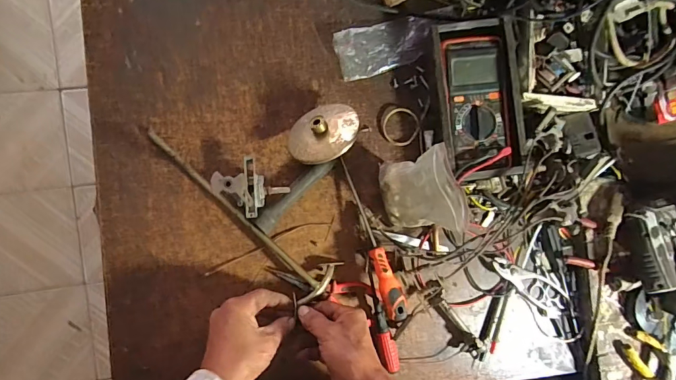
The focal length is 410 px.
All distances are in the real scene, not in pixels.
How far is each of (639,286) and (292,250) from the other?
1.583ft

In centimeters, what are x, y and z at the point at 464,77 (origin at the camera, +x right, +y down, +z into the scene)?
(17.0, -14.9, 55.9)

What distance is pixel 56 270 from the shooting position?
119.6 centimetres

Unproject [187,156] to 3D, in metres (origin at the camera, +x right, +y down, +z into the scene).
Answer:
(-0.191, -0.041, 0.517)

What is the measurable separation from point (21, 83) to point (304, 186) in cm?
116.2

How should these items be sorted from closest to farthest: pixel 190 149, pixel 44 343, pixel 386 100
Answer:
pixel 190 149 → pixel 386 100 → pixel 44 343

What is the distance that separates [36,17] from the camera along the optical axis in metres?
1.211

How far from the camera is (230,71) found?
1.754 feet

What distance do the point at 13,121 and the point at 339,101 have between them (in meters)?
1.147

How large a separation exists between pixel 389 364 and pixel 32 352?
1.179 meters

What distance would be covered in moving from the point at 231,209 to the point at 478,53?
1.261ft

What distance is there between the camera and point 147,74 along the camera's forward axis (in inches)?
20.20

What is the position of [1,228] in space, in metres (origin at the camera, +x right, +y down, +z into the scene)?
(-0.975, 0.112, 1.166)

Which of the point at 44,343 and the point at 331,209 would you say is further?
the point at 44,343

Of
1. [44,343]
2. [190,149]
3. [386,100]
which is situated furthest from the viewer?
[44,343]

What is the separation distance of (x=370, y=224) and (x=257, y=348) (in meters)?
0.209

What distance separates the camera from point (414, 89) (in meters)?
0.581

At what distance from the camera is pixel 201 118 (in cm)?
52.1

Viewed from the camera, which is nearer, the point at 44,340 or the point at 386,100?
the point at 386,100

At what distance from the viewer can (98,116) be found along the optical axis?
0.497 m

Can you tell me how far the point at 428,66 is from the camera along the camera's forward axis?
0.578 m

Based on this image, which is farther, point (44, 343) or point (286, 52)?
point (44, 343)

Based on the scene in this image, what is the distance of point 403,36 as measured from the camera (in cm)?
57.5
